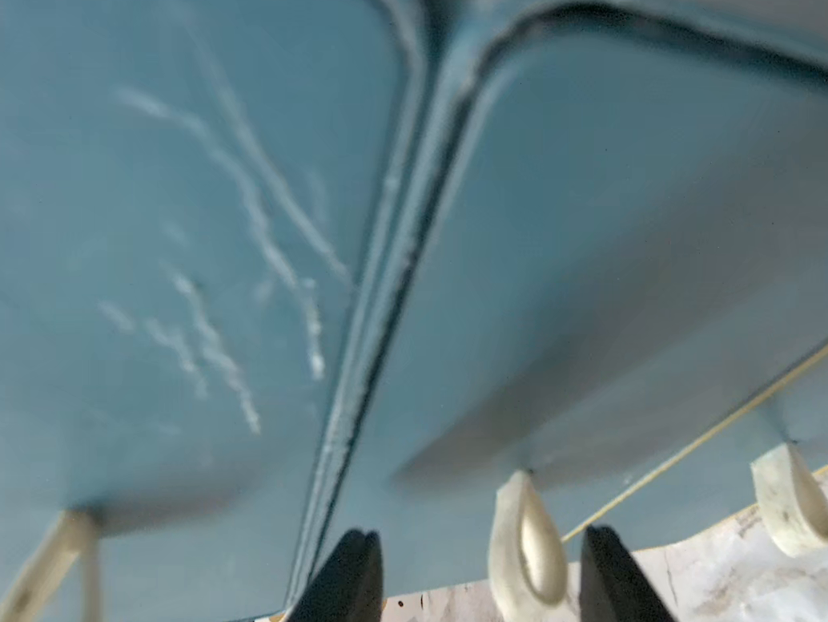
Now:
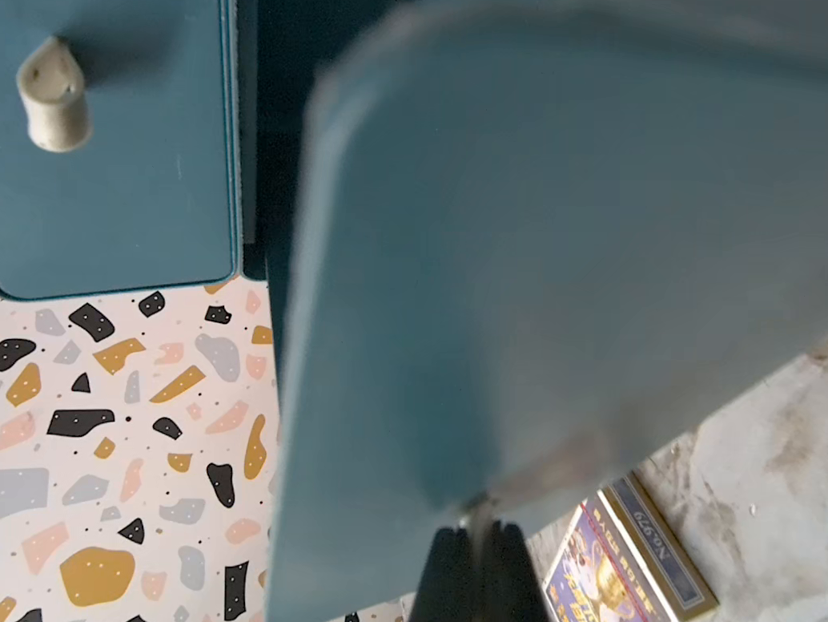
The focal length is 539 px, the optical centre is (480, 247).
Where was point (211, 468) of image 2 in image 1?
hidden
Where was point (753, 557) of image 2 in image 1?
out of view
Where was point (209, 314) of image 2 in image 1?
hidden
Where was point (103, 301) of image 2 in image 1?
hidden
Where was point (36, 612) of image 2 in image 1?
out of view
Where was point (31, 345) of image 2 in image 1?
hidden
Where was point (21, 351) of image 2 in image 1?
hidden
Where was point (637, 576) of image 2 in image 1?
out of view
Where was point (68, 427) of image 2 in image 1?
hidden
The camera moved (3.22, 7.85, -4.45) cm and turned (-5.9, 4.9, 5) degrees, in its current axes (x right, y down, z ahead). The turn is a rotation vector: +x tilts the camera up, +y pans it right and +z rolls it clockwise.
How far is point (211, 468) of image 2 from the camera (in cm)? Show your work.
In image 1: hidden, so can't triangulate
Depth ≈ 62.0 cm
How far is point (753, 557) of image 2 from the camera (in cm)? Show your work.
In image 1: out of view, so can't triangulate
Depth ≈ 18.3 cm
